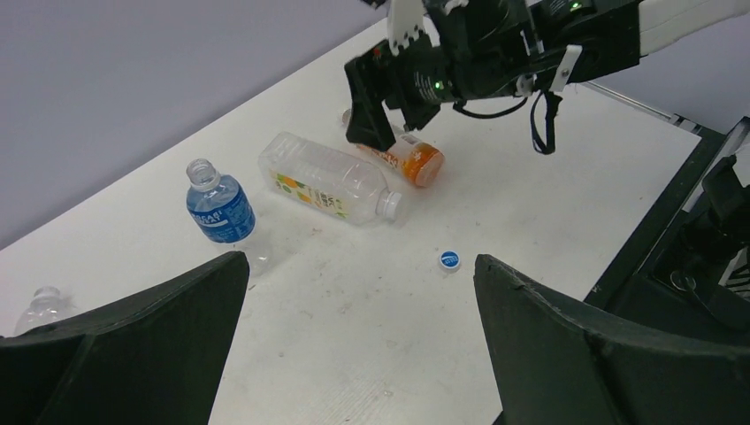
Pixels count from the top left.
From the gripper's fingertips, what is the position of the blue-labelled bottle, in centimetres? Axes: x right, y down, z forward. (-16.7, -2.7, 28.0)
